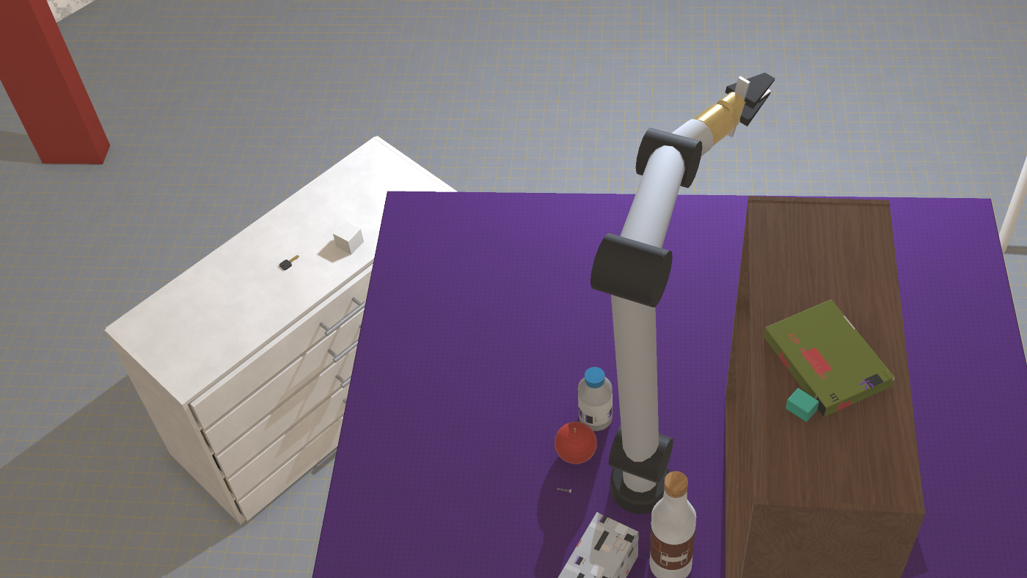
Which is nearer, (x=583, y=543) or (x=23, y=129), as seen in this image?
(x=583, y=543)

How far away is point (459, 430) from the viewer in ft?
6.428

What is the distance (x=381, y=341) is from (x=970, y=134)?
207.5 cm

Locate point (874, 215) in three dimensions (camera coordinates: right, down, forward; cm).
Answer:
(45.3, -9.3, 157.7)

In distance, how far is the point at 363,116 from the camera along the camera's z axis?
143.89 inches

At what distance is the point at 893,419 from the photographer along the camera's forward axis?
1.387 meters

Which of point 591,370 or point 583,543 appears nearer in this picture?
point 583,543

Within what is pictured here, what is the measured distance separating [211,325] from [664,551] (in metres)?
1.231

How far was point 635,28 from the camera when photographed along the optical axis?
3.822m

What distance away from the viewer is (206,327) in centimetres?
257.3

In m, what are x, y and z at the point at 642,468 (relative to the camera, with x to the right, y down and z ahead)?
(0.181, 0.252, 1.762)

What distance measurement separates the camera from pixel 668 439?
1771 millimetres

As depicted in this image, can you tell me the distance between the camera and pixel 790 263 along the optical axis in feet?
5.041

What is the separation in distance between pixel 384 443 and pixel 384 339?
202 mm

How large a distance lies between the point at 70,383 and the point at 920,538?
2141mm

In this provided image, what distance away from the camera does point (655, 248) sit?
4.574 ft

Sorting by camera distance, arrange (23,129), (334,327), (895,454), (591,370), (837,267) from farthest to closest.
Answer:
(23,129)
(334,327)
(591,370)
(837,267)
(895,454)
